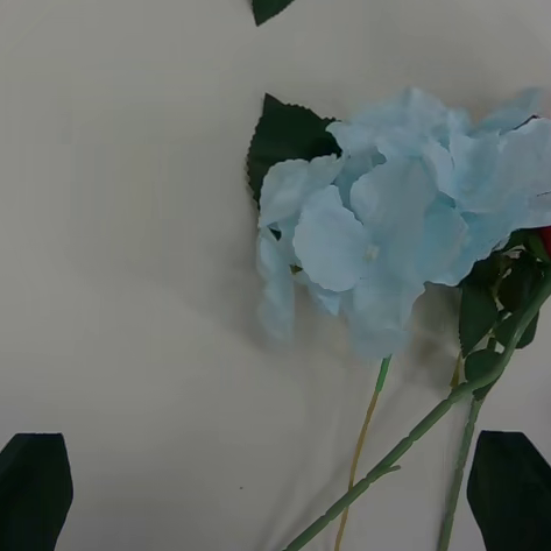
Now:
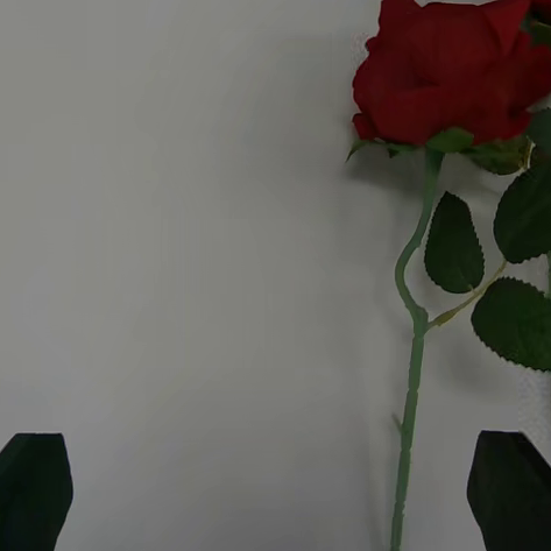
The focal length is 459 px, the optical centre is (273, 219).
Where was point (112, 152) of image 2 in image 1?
[158, 173]
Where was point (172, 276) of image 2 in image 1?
[174, 304]
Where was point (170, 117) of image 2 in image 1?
[221, 159]
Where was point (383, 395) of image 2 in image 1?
[318, 455]
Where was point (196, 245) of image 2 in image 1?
[204, 281]
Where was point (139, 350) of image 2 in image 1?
[118, 365]
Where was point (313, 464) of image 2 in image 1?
[240, 506]
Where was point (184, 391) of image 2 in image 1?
[147, 415]
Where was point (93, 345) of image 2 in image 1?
[75, 350]
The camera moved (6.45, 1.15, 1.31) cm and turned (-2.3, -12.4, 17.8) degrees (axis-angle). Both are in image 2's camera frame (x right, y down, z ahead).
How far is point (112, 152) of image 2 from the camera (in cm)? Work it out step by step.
Same point in image 1: (158, 173)
Lens distortion: small
Corrected for the turn = (158, 173) rotated by (2.3, 12.4, -17.8) degrees = (247, 178)
Disparity in x = 247 - 112 = 135 px
Pixels from centre = 247 - 273 = -26 px
Depth = (focal length * move right - pixels from centre * move ahead) / disparity = (459 * 6.45 - (-26) * 1.31) / 135 = (2960.55 - (-34.06)) / 135 = 2994.61 / 135 = 22.2 cm
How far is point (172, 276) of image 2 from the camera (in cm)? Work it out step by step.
Same point in image 1: (174, 304)
Lens distortion: small
Corrected for the turn = (174, 304) rotated by (2.3, 12.4, -17.8) degrees = (301, 294)
Disparity in x = 301 - 172 = 129 px
Pixels from centre = 301 - 273 = 28 px
Depth = (focal length * move right - pixels from centre * move ahead) / disparity = (459 * 6.45 - 28 * 1.31) / 129 = (2960.55 - 36.68) / 129 = 2923.87 / 129 = 22.7 cm
